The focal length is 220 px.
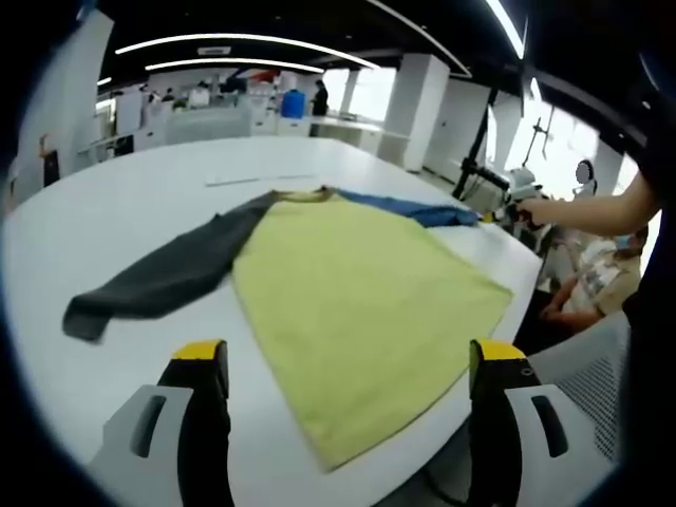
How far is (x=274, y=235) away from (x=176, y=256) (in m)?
0.143

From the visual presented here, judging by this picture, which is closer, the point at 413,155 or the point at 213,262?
the point at 213,262

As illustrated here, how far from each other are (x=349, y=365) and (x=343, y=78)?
704.1 centimetres

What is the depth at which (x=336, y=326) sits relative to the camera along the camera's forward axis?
0.213m

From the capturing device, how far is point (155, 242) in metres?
0.240

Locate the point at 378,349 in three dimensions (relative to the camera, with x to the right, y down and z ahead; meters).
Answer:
(0.030, 0.097, 0.201)

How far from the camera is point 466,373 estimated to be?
0.187 metres

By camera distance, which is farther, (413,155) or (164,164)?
(413,155)

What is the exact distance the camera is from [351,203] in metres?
0.451

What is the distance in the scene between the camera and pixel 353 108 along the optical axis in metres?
5.215

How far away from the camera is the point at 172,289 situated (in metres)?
0.186

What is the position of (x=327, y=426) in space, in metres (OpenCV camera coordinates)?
(-0.015, 0.136, 0.131)

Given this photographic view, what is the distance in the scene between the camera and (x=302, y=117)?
238.9 centimetres

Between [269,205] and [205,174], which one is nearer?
[269,205]

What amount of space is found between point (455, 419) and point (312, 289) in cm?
20.5

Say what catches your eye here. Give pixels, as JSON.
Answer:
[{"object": "single white desk", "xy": [116, 222]}]

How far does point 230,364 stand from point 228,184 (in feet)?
1.341

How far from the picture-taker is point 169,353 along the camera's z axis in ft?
0.453
